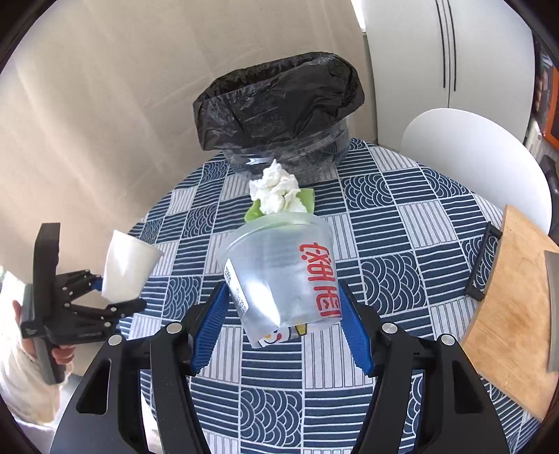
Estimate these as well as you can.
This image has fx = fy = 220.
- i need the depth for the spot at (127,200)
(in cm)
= 56.1
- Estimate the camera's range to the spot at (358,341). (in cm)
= 7.3
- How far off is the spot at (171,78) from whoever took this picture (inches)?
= 18.0
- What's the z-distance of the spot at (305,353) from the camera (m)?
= 0.203
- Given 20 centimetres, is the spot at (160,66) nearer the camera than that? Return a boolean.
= False
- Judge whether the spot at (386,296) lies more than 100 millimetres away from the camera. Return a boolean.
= True
